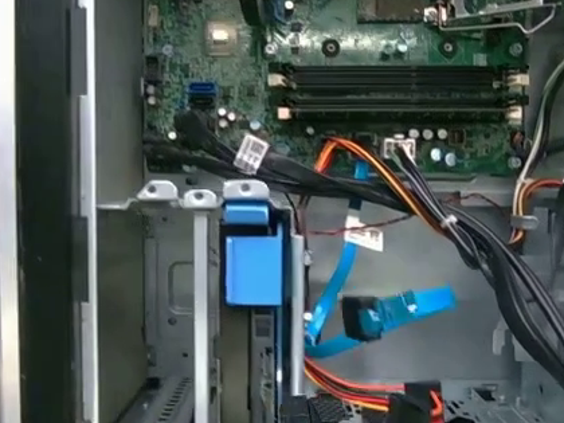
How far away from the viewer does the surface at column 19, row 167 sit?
about 18.8 centimetres
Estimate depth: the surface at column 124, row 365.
about 29.7 centimetres
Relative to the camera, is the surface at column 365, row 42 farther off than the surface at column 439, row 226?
yep
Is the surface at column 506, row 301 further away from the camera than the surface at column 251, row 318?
yep
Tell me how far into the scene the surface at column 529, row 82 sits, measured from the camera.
about 34.9 centimetres
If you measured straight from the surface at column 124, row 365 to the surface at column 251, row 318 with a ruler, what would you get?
about 12.4 centimetres
